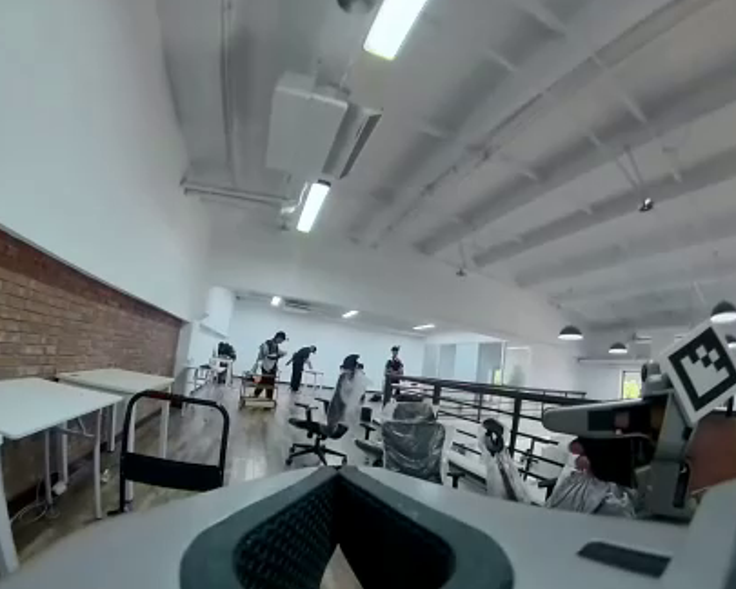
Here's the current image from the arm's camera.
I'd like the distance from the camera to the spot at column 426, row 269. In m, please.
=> 5.29m
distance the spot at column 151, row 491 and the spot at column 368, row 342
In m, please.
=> 5.04m
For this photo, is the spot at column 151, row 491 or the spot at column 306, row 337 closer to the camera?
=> the spot at column 151, row 491
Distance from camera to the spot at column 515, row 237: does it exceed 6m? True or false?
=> false
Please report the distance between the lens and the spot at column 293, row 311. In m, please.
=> 5.60m
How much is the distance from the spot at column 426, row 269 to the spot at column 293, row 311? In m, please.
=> 2.81m
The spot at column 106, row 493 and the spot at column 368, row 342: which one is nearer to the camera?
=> the spot at column 106, row 493
